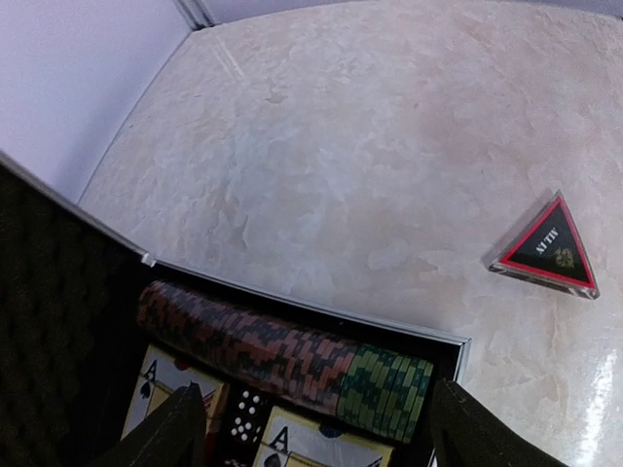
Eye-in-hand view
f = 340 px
Q: Forward gap along the approach axis between gripper tips and the dark triangular marker at [548, 257] (inches)? Just the number.
A: 2.9
Q: left/right distance from the fingertips to the dark triangular marker at [548, 257]
In inches, please. Just the number. Positive means right.
A: +5.1
